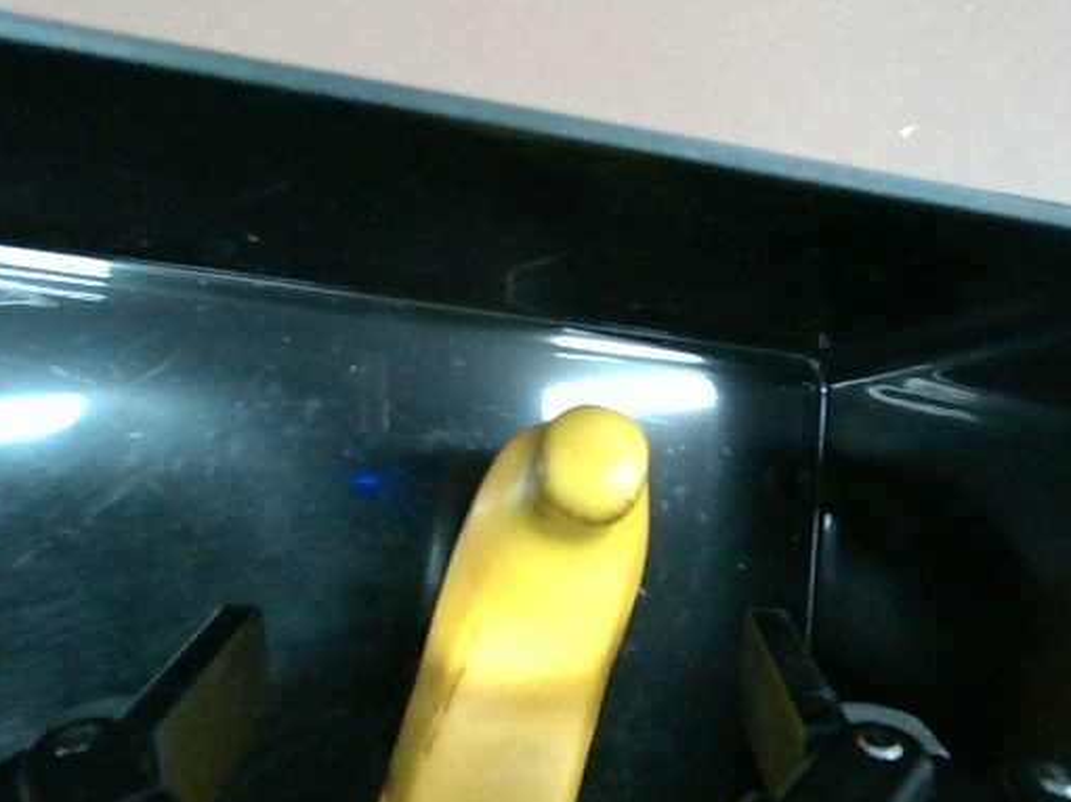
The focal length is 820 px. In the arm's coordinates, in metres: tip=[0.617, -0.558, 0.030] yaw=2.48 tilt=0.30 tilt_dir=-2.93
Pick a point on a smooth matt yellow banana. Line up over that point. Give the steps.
Smooth matt yellow banana: pixel (519, 653)
Going straight down, the gripper lands at: (505, 665)
Gap right in the picture ~ 0.001 m
Gap up in the picture ~ 0.006 m
Picture right, in the arm's axes = (cos(yaw), sin(yaw)) = (cos(2.48), sin(2.48)) = (-0.789, 0.614)
Picture up, in the arm's axes = (-sin(yaw), cos(yaw)) = (-0.614, -0.789)
Move = gap right * picture right + gap up * picture up = 0.001 * (-0.789, 0.614) + 0.006 * (-0.614, -0.789) = (-0.004, -0.004) m
Target = tip + move = (0.617, -0.558) + (-0.004, -0.004) = (0.613, -0.562) m
Distance to move = sqrt((-0.004)**2 + (-0.004)**2) = 0.006 m
Lined up already (within 0.02 m)? 0.006 < 0.02, so yes
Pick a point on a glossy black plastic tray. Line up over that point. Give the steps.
Glossy black plastic tray: pixel (971, 454)
Going straight down, the gripper lands at: (505, 665)
Gap right in the picture ~ 0.096 m
Gap up in the picture ~ 0.041 m
Picture right, in the arm's axes = (cos(yaw), sin(yaw)) = (cos(2.48), sin(2.48)) = (-0.789, 0.614)
Picture up, in the arm's axes = (-sin(yaw), cos(yaw)) = (-0.614, -0.789)
Move = gap right * picture right + gap up * picture up = 0.096 * (-0.789, 0.614) + 0.041 * (-0.614, -0.789) = (-0.101, 0.027) m
Target = tip + move = (0.617, -0.558) + (-0.101, 0.027) = (0.516, -0.531) m
Distance to move = sqrt((-0.101)**2 + 0.027**2) = 0.105 m
Lined up already (within 0.02 m)? 0.105 >= 0.02, so no
